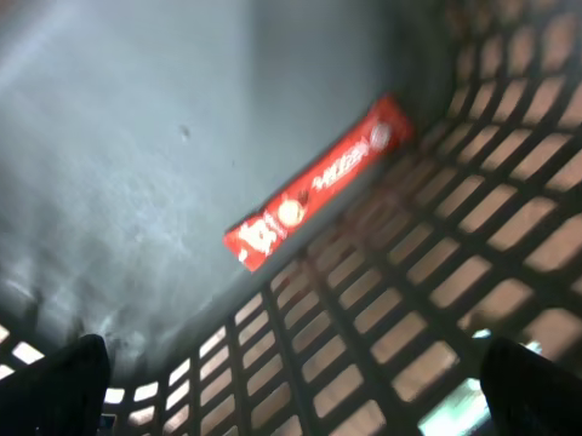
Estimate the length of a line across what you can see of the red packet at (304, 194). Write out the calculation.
Physical span: about 15.7 cm
Edges: (235, 254), (401, 113)
Apparent span = sqrt((401 - 235)^2 + (254 - 113)^2) = 218 px
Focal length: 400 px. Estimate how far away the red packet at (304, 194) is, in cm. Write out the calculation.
Depth = focal length * physical span / apparent span = 400 * 15.7 / 218 = 28.8 cm
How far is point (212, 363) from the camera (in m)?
0.263
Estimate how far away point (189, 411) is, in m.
0.241
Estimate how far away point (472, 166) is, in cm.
21.8
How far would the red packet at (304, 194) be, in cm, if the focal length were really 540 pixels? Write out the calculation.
Depth = focal length * physical span / apparent span = 540 * 15.7 / 218 = 38.9 cm
